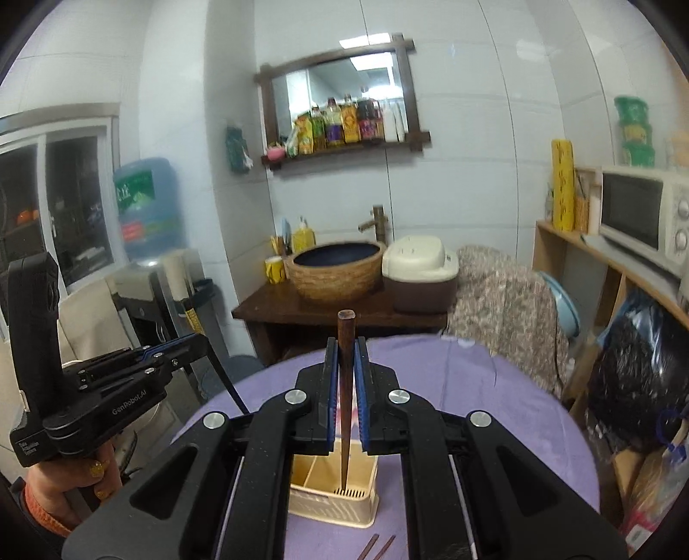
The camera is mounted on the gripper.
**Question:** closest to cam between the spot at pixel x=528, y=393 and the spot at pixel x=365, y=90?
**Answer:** spot at pixel x=528, y=393

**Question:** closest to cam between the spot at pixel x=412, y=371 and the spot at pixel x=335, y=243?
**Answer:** spot at pixel x=412, y=371

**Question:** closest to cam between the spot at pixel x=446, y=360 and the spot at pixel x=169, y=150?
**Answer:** spot at pixel x=446, y=360

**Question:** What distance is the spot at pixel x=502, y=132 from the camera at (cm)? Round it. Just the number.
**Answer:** 88

